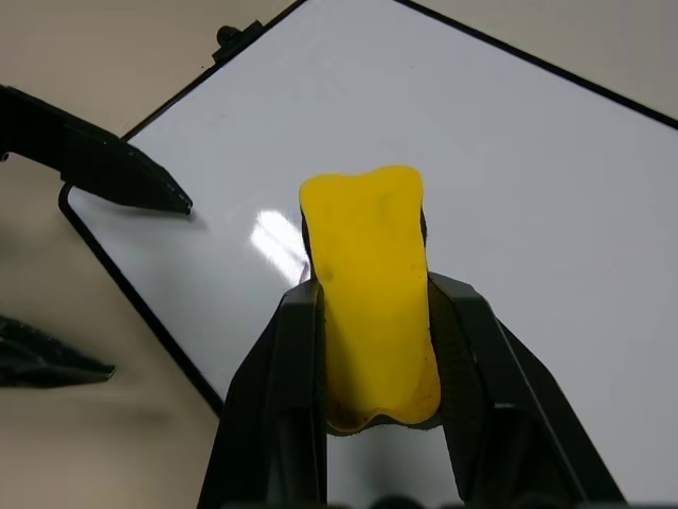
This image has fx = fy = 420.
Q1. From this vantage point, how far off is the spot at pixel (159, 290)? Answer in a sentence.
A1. The photo places the spot at pixel (159, 290) at a depth of 175 millimetres.

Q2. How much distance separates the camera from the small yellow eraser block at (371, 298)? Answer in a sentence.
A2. Looking through the camera, the small yellow eraser block at (371, 298) is about 96 millimetres away.

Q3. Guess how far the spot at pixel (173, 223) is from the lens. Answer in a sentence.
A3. Looking through the camera, the spot at pixel (173, 223) is about 187 millimetres away.

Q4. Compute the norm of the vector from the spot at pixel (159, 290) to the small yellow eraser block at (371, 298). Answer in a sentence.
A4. The spot at pixel (159, 290) and the small yellow eraser block at (371, 298) sit about 114 millimetres from each other.

